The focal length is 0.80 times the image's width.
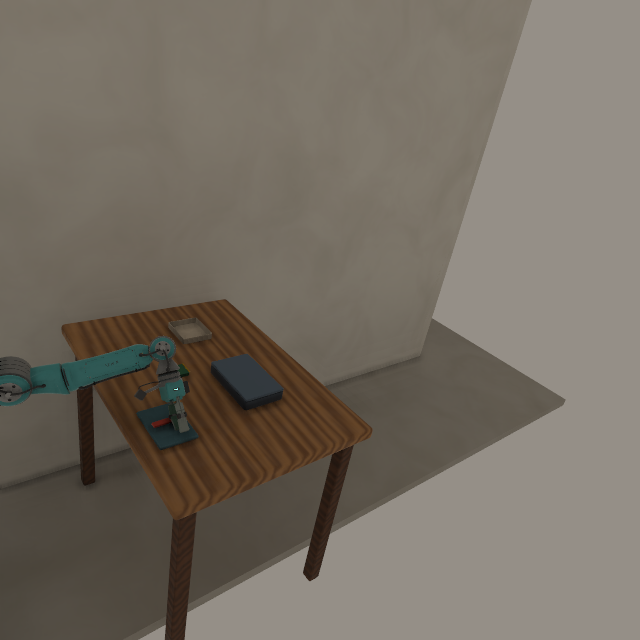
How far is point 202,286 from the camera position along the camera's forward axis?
2311 millimetres

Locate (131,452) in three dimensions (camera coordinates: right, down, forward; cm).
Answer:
(-90.4, 63.5, 246.5)

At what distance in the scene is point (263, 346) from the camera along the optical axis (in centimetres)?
203.3

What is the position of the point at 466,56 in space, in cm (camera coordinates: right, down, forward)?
(75.9, -136.5, 266.4)

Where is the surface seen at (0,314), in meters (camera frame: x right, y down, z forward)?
(-1.136, -0.020, 1.828)

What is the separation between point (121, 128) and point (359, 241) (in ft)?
4.56

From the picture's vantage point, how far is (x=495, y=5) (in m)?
2.62

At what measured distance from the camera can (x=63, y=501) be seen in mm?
2156

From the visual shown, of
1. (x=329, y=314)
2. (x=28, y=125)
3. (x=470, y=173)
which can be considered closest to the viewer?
(x=28, y=125)

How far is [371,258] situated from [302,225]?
1.937ft

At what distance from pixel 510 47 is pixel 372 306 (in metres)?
1.63

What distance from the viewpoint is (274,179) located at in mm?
2282

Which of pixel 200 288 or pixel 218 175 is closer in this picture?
pixel 218 175

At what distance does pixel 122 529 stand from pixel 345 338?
1.61m

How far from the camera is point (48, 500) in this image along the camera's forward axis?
7.046 feet

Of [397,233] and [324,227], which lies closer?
[324,227]

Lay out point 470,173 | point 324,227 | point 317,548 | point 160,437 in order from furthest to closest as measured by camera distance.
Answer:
point 470,173 > point 324,227 > point 317,548 > point 160,437

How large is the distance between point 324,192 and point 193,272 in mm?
750

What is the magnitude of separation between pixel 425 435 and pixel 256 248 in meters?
1.48

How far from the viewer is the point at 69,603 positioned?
1796 mm

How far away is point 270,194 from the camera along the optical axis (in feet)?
7.57

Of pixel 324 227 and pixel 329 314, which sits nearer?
pixel 324 227

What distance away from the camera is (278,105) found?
2124 millimetres
